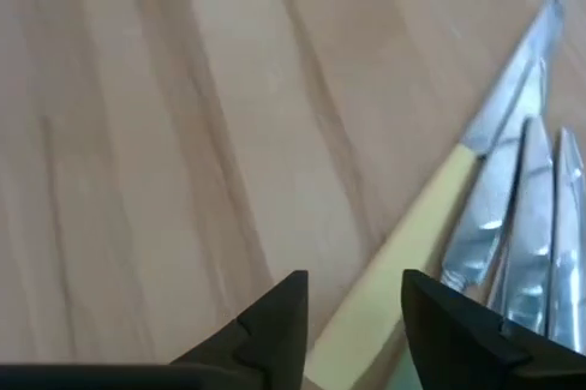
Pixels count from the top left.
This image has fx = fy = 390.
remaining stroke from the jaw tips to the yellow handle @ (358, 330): 0.9 inches
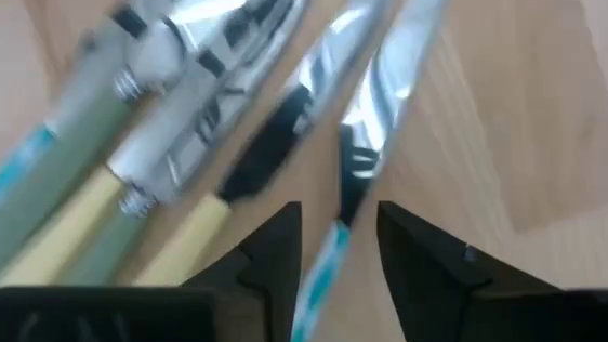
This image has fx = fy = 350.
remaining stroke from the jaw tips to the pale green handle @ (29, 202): 0.6 inches
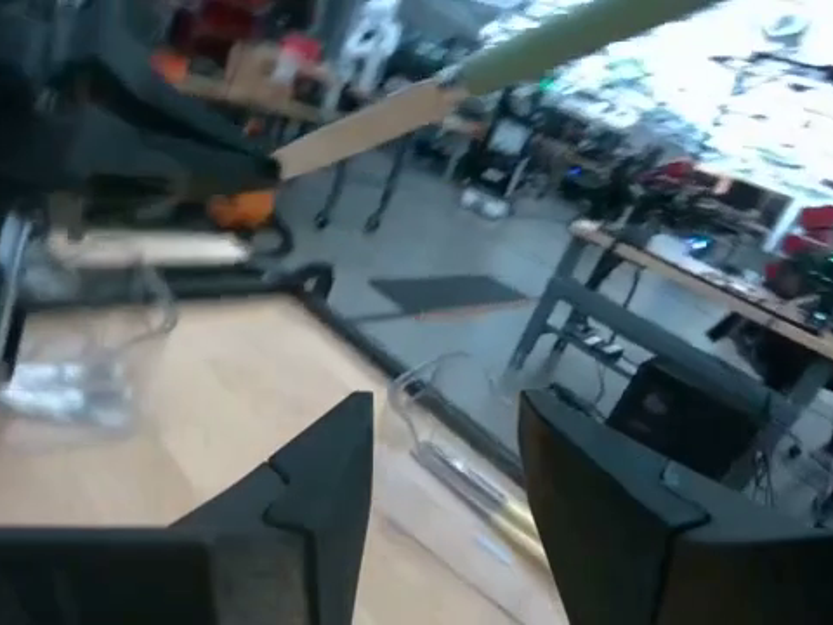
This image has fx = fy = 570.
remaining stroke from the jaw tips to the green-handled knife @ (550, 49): 2.4 inches
